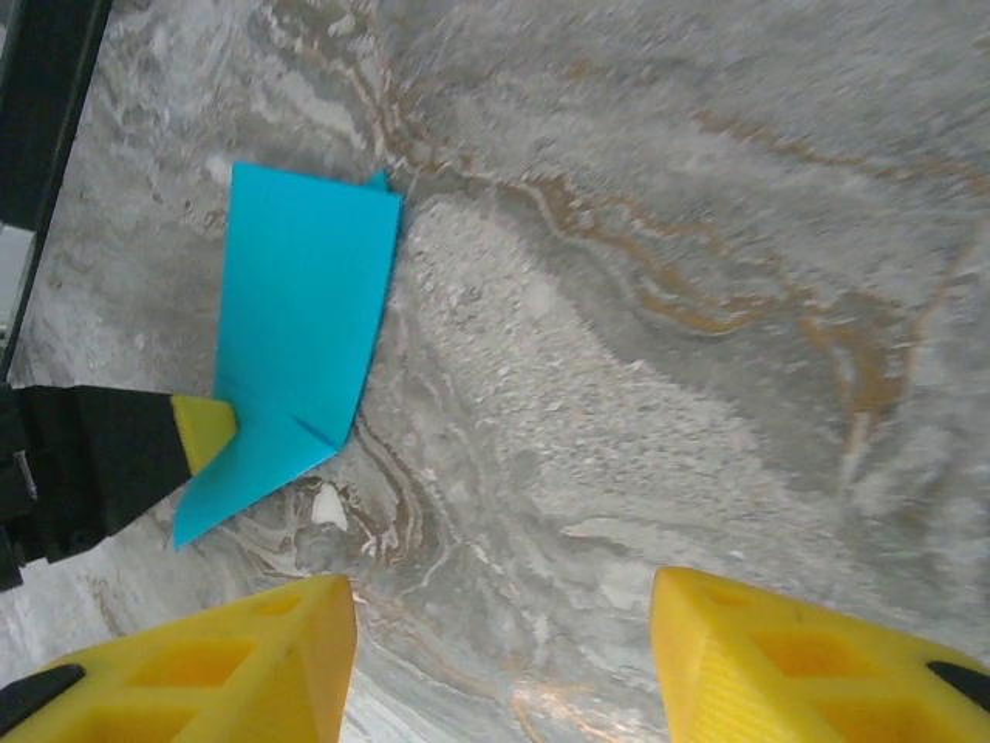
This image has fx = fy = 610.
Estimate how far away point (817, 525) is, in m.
0.150
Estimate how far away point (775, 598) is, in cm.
7.9
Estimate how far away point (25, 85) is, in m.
0.373
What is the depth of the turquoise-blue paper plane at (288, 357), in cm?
26.7
